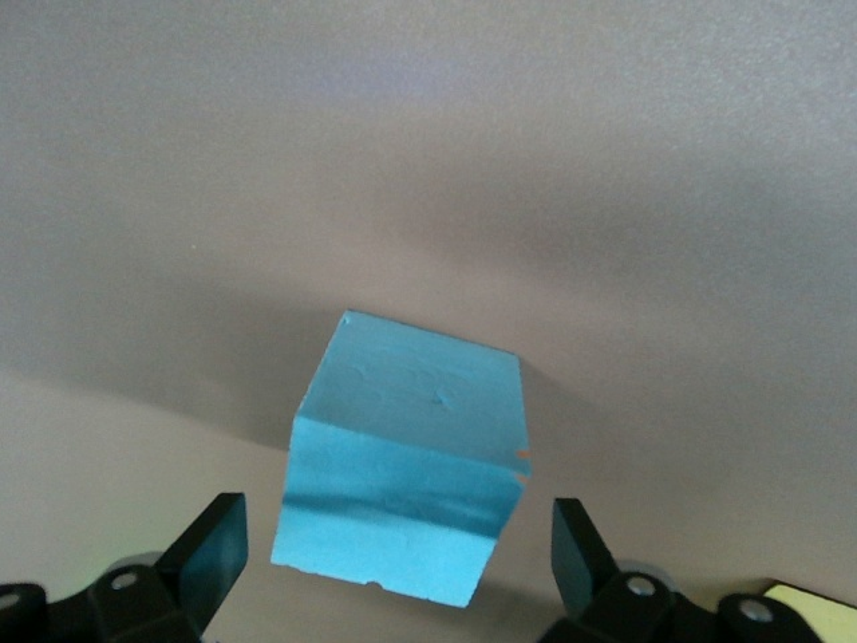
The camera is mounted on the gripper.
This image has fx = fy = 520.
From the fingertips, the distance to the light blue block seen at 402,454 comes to 0.046 metres.
